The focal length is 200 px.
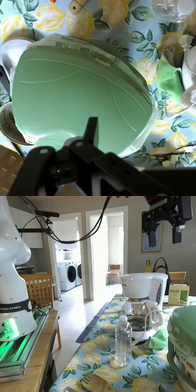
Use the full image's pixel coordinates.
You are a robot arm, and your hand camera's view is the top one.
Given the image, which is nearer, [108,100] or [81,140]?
[81,140]

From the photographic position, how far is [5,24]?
1.806 ft

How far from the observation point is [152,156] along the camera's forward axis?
0.713 m

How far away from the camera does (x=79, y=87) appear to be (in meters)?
0.370

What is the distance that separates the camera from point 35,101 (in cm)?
38.6

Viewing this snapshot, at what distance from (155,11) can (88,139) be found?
46.7 centimetres

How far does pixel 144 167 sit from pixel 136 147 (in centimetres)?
35.1

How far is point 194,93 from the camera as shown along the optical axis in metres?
0.489

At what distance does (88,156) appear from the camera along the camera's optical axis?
0.343ft

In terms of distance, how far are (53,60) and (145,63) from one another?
29.1 cm

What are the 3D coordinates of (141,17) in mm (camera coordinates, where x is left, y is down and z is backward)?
(-114, -208, -509)

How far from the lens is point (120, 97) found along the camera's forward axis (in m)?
0.378

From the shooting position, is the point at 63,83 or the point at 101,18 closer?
the point at 63,83

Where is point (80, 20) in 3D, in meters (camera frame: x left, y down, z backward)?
(0.046, -0.203, -0.527)

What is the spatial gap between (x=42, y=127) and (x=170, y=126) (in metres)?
0.431

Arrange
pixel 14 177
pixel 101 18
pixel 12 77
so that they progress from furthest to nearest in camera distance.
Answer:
pixel 14 177 → pixel 101 18 → pixel 12 77

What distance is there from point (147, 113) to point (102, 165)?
324 mm

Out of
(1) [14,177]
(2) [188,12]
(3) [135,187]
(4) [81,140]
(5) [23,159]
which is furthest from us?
(5) [23,159]

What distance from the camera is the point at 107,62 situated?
1.234 ft

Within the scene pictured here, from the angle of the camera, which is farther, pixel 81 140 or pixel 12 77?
pixel 12 77

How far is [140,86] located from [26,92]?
0.215 meters

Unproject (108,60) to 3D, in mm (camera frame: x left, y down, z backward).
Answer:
(-21, -72, -381)

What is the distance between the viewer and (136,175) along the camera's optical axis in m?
0.082
